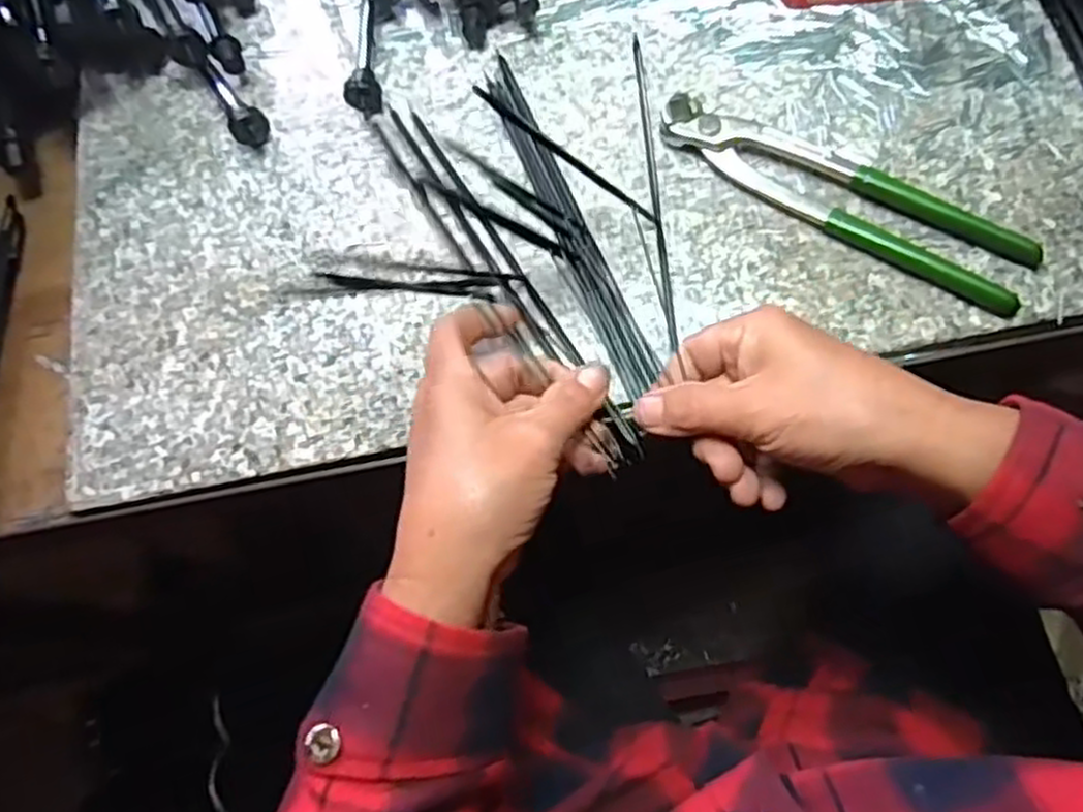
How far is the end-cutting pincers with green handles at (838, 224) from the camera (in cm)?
41.3
